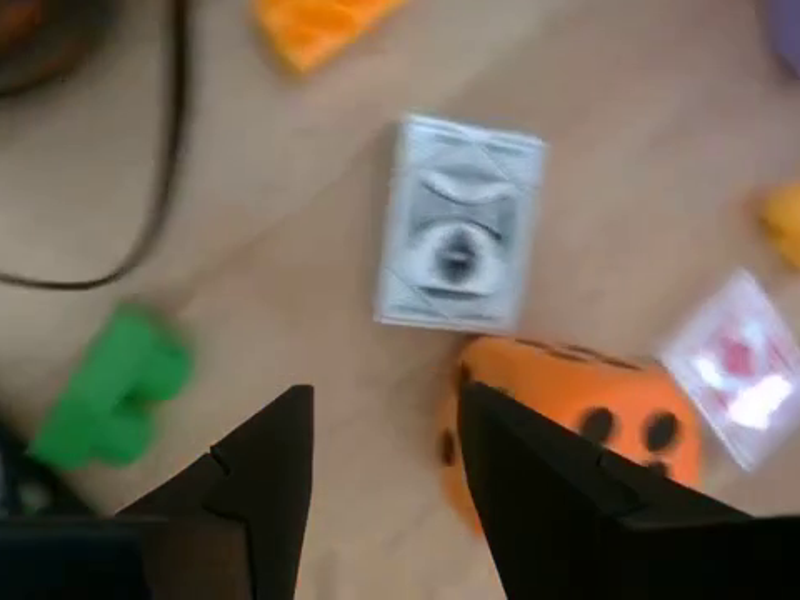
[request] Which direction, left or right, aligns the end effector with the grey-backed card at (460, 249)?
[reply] right
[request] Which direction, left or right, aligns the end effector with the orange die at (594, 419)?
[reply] right
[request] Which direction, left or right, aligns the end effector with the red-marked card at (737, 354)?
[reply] right
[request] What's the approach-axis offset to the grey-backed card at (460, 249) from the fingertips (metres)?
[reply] around 0.130 metres
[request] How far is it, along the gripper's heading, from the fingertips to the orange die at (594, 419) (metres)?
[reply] around 0.063 metres
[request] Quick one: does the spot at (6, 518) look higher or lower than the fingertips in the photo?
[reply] lower
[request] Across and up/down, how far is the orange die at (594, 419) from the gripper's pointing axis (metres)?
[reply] right: 0.079 metres, then down: 0.044 metres
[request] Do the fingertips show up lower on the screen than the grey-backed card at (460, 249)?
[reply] yes
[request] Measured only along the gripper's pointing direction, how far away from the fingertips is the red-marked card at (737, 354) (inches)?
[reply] around 6.7 inches
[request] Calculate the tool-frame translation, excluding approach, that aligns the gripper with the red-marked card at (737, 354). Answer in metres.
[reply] right: 0.212 metres, then down: 0.070 metres
